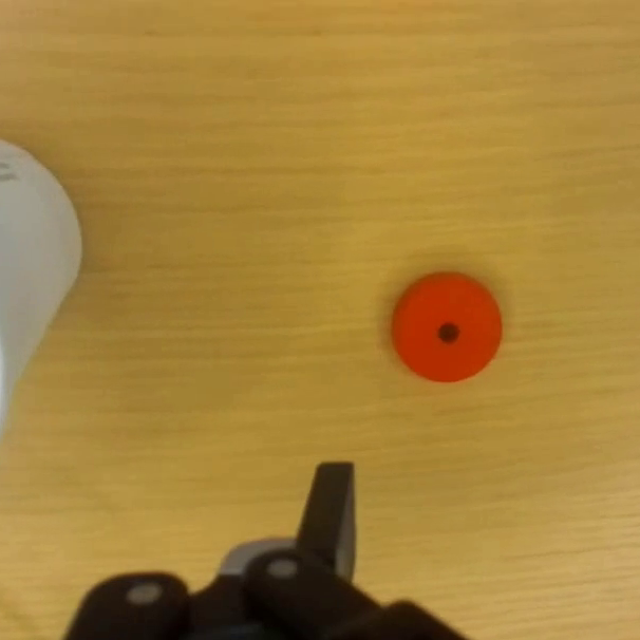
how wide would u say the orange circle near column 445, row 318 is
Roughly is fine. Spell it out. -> four centimetres
